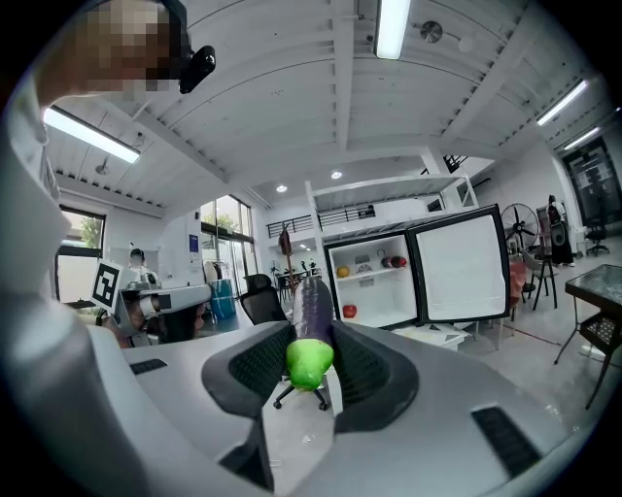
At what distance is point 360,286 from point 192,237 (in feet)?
13.154

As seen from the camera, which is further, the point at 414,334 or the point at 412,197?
the point at 412,197

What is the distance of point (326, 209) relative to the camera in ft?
6.093

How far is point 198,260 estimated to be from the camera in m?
3.183

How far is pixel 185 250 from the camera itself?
2794 millimetres

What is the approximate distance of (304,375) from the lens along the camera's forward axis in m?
0.070

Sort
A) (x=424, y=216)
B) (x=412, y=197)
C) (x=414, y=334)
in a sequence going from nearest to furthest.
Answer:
1. (x=414, y=334)
2. (x=424, y=216)
3. (x=412, y=197)

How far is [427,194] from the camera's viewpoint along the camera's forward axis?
1.735 m

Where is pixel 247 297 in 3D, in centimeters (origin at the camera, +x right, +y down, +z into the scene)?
(-52.2, 39.9, 109.2)

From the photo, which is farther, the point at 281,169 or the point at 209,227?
the point at 209,227

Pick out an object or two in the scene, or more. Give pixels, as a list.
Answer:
- eggplant (312, 309)

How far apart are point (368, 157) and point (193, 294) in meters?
2.561

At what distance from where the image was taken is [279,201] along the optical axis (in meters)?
7.143

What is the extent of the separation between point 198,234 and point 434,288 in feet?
14.837

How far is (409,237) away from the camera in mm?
590

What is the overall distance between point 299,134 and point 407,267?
6.609 ft

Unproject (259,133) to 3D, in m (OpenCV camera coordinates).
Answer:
(-0.654, -1.445, 1.505)

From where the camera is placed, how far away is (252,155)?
1.851 meters
